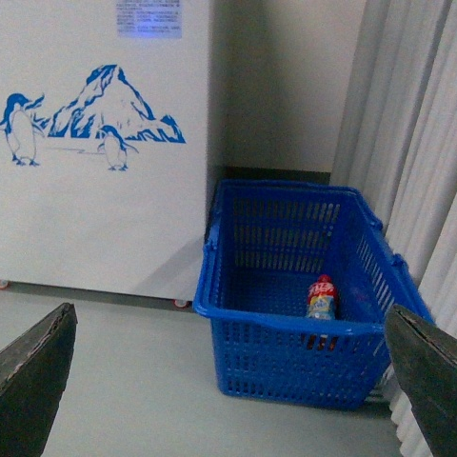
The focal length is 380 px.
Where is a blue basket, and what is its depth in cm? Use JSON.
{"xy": [273, 353], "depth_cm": 61.3}
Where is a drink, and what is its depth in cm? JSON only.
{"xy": [324, 297], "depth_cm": 81.7}
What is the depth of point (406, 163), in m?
0.615
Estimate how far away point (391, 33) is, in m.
0.694
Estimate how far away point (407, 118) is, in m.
0.611
